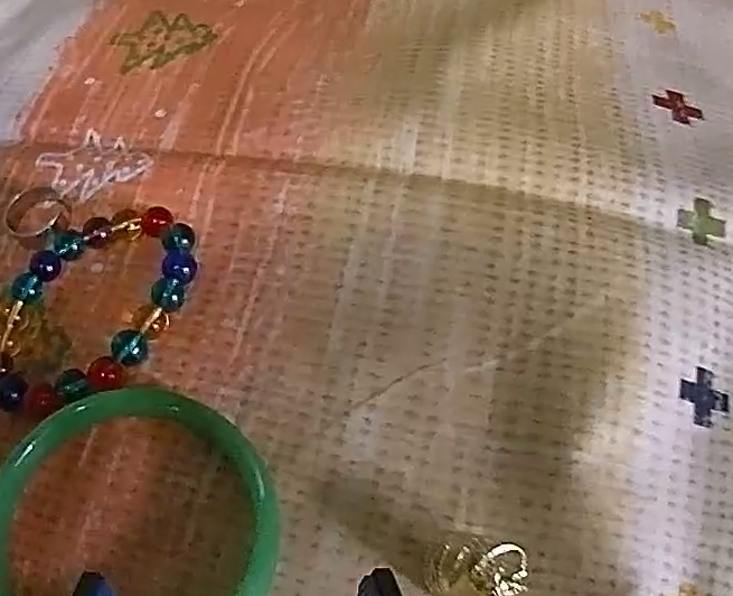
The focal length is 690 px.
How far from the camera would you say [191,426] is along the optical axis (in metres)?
0.161

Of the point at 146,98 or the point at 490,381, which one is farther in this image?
the point at 146,98

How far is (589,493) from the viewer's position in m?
0.153

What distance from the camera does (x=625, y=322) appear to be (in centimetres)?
17.8

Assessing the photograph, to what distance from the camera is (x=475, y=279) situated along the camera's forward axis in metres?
0.185

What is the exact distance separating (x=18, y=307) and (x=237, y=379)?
7.1 cm

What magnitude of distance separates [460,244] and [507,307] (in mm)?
23

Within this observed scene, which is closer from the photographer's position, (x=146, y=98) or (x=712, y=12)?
(x=146, y=98)

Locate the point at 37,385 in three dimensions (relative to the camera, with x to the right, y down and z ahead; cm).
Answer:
(-8.6, 2.1, 16.5)

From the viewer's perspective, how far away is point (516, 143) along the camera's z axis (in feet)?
0.695

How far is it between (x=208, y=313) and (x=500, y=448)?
0.273 ft

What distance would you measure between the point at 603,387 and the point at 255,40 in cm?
17.2

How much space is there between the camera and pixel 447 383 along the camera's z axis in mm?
169

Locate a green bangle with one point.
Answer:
(128, 531)

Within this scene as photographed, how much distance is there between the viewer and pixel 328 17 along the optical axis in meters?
0.252

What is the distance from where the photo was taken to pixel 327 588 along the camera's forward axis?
0.141 m

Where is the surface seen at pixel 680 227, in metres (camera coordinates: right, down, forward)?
(0.096, -0.025, 0.195)

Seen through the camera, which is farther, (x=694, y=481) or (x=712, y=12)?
(x=712, y=12)
